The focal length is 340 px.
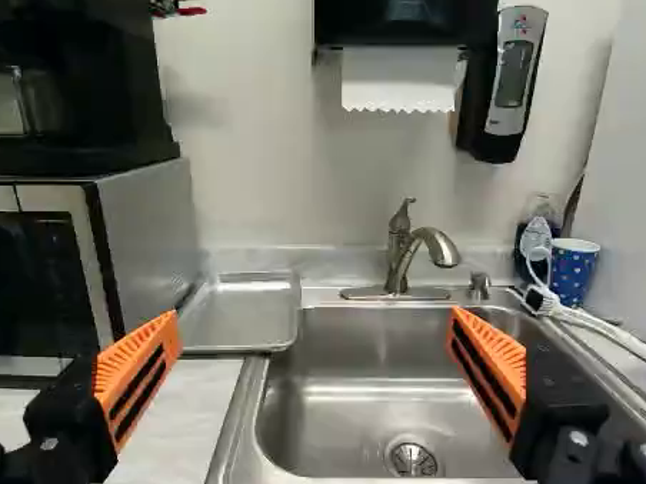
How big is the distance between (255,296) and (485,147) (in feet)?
2.070

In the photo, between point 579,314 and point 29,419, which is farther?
point 579,314

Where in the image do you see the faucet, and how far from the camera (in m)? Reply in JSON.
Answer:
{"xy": [412, 250], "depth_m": 0.724}

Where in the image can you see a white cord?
[606, 330]

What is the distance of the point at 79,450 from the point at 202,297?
761 millimetres

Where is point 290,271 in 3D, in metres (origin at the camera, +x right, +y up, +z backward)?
(-0.086, -0.079, -0.899)

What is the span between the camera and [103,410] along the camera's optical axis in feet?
0.377

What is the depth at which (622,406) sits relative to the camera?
1.700ft

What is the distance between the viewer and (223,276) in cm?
89.9

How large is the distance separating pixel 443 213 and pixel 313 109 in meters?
0.417

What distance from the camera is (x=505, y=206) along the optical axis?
87.9 cm

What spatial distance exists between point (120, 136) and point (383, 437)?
75.0 cm

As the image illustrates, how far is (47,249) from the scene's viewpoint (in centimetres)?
43.7

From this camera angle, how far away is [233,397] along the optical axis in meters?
0.514

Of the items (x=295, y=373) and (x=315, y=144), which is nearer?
(x=295, y=373)

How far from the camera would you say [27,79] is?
520 mm

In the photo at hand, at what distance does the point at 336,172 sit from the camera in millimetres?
847

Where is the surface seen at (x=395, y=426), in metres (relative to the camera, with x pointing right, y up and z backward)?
(0.150, -0.387, -0.723)

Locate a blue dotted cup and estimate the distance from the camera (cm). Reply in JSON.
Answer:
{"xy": [573, 270], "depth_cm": 73.7}

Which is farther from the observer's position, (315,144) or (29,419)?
(315,144)

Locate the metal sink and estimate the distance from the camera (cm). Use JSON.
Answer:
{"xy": [333, 414], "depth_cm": 73.6}

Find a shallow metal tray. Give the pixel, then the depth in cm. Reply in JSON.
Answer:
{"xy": [240, 313], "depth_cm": 77.9}

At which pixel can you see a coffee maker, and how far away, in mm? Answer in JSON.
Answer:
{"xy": [56, 42], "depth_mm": 495}
